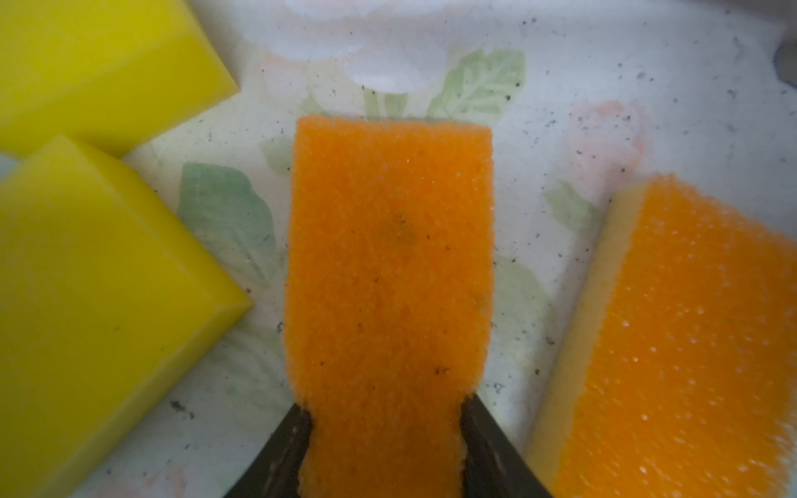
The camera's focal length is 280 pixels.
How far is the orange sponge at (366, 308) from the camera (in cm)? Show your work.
Real size ≈ 6.4 cm
Endpoints: (286, 305), (490, 315)
Size in pixels = √((490 - 286)² + (315 - 305)²) = 204 px
Distance from the camera = focal length · real size / size in pixels = 280 · 6.4 / 204 = 8.8 cm
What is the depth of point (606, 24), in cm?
13.0
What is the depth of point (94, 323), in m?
0.077
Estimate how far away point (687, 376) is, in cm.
9.1
